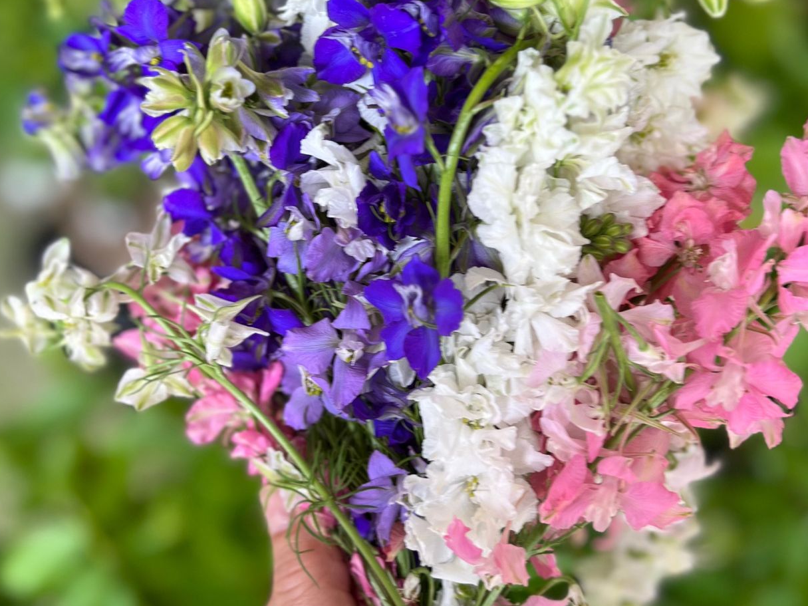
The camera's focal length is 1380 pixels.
Measured in 3D, the distance from the white flower cluster at (541,267) to the purple flower cluster at (320,104) is 9.5 centimetres.
Measured in 3D, the distance from the green stem at (457,151) to the spot at pixel (289,40) is 10.6 centimetres.
Measured in 3D, the distance from the spot at pixel (241,131) to the spot at pixel (582,342) is 12.5 centimetres.
The camera sees the white flower cluster at (541,267) at a depth of 41.3 centimetres.
Relative to the camera, the green stem at (457,151) sits at a depth of 40.6 centimetres.
The distance from the camera to the purple flower cluster at (320,104) is 44.8 centimetres.
Looking through the camera, the spot at pixel (582,342) is about 42.7 centimetres away.
